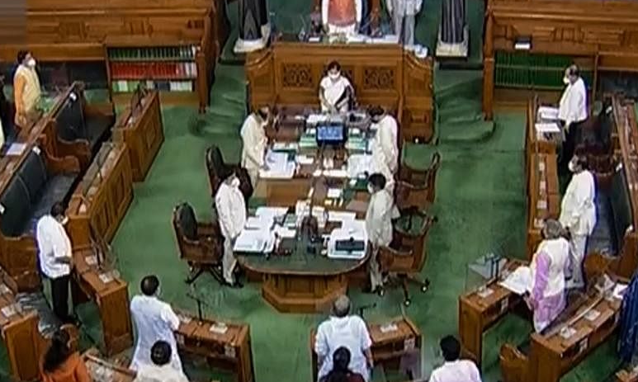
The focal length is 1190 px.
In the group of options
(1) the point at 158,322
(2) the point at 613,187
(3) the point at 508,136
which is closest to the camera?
(1) the point at 158,322

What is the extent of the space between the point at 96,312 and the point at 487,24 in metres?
6.70

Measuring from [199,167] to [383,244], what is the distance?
12.0 ft

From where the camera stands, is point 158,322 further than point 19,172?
No

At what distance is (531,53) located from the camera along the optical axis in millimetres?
15830

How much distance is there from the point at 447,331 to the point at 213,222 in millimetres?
2911

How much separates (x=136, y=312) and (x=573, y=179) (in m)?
4.50

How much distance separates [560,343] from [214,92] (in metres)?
7.51

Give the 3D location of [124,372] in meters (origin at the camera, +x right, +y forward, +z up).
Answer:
(-1.68, 10.34, -1.56)

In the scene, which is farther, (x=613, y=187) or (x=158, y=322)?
(x=613, y=187)

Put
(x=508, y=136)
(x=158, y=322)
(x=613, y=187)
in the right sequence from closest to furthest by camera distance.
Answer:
1. (x=158, y=322)
2. (x=613, y=187)
3. (x=508, y=136)

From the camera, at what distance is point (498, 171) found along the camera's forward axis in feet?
48.6

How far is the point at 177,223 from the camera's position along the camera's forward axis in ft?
40.2

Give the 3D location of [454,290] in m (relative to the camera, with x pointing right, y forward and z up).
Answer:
(1.42, 12.47, -1.05)

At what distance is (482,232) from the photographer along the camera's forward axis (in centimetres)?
1352

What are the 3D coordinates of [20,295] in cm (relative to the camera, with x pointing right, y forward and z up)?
(-307, 1235, -108)

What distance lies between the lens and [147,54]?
54.0 ft

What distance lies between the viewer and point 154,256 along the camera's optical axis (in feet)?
43.6

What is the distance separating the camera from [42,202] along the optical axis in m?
13.6

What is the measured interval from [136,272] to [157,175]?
2.12 metres

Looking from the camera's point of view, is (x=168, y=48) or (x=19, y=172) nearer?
(x=19, y=172)

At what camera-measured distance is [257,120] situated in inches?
529

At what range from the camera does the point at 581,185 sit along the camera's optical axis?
38.0ft
